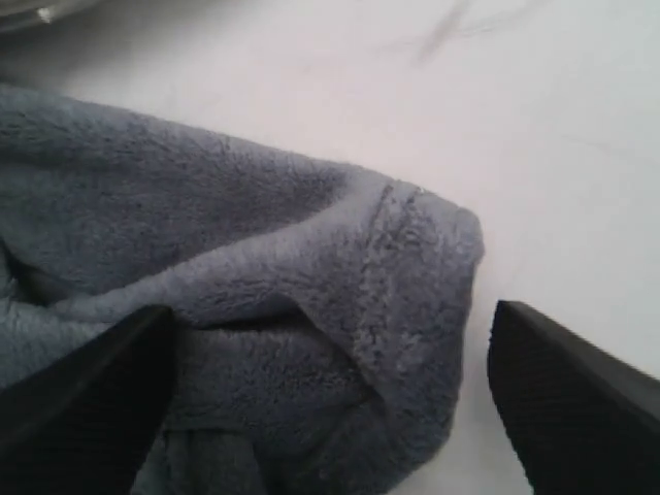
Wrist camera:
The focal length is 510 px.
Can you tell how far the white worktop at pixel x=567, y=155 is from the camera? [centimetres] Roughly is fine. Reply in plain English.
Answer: The camera is 13 cm from the white worktop at pixel x=567, y=155.
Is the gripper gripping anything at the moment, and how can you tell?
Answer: It doesn't appear to be gripping anything, as its dark fingers are wide apart with fabric lying between and below them.
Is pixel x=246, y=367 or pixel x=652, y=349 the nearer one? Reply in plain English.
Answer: Pixel x=246, y=367 is nearer the lens.
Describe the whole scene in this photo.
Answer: A crumpled grey-blue cloth with a fuzzy texture lies on a pale surface. Two dark, blurry gripper fingers reach in from the lower left and lower right. Part of a shiny, curved object shows at the top left corner.
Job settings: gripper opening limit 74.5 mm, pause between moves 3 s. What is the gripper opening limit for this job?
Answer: The gripper opening limit is 74.5 mm.
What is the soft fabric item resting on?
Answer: It is resting on a pale, whitish surface.
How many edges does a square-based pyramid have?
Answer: A square-based pyramid has eight edges.
